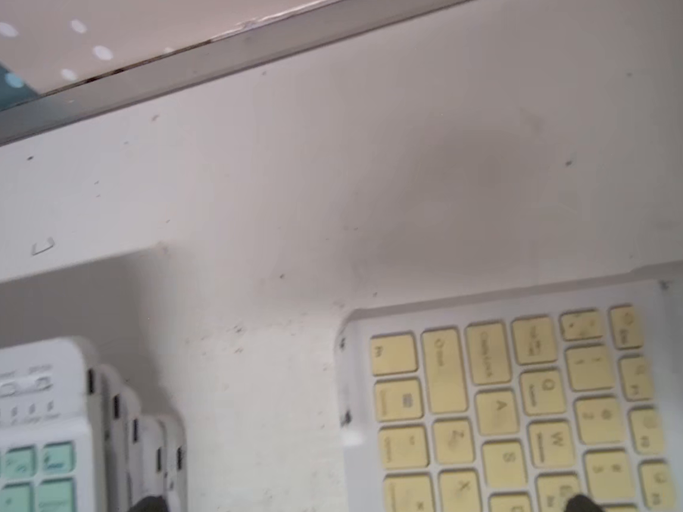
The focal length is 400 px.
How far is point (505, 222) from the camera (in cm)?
16.1
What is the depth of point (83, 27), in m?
0.21
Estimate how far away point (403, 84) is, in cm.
17.7
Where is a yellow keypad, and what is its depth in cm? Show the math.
Pixel: (393, 350)
Endpoints: (370, 357), (415, 352)
Apparent span = √((415 - 370)² + (357 - 352)²) = 45 px
Physical span ≈ 1.8 cm
Depth = focal length · physical span / apparent span = 400 · 1.8 / 45 = 16.0 cm
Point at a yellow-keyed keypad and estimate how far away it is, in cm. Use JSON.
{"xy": [543, 397], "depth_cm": 14.6}
